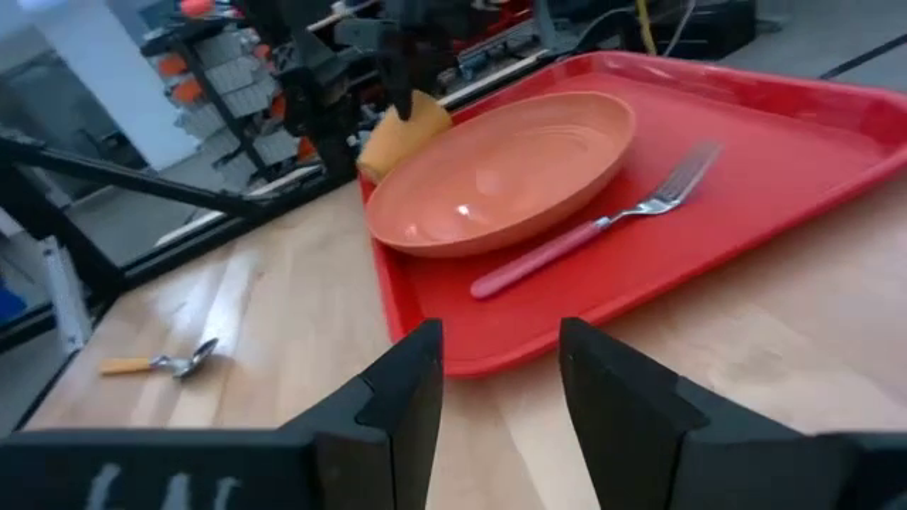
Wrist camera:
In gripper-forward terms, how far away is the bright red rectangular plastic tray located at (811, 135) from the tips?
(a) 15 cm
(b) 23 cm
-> b
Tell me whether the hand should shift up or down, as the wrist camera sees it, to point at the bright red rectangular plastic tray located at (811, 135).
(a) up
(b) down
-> a
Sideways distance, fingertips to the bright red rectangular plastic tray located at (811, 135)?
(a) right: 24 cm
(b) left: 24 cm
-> a
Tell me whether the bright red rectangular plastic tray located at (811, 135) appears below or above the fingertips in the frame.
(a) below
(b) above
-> b
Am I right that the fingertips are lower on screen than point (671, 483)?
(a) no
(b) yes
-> a
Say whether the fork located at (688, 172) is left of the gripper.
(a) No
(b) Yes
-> a
